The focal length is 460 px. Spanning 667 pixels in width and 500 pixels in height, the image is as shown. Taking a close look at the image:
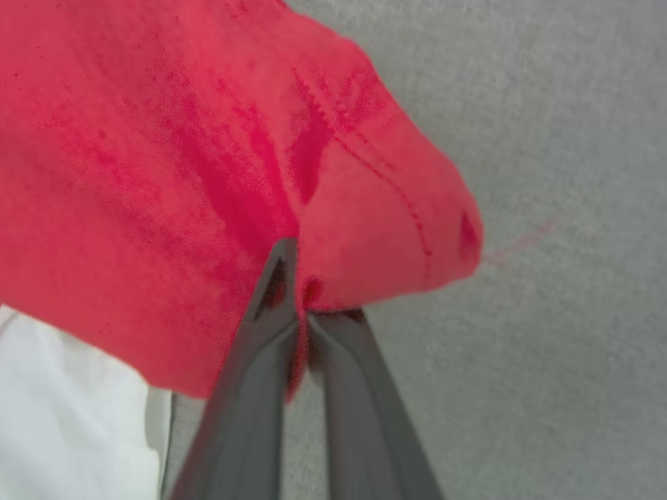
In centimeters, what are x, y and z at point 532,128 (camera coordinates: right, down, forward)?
(6.8, -4.2, 16.1)

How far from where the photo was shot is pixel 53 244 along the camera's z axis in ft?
0.493

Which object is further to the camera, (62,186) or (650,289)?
(650,289)

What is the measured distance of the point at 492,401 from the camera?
170 millimetres

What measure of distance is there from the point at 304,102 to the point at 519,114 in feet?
0.247

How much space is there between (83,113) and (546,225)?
0.164m

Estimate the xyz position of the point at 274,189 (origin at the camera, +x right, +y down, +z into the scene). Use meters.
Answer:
(-0.019, -0.020, 0.147)

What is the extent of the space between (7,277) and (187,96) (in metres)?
0.088

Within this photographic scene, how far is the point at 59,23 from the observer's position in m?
0.144

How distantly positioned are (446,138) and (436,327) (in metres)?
0.066

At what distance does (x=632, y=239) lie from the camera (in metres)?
0.169

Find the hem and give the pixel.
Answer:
(376, 220)

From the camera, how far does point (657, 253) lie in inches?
6.70

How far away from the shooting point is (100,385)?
0.157 meters

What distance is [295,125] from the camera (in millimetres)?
143

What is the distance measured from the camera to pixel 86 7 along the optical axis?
5.69 inches

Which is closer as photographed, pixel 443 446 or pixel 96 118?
pixel 96 118
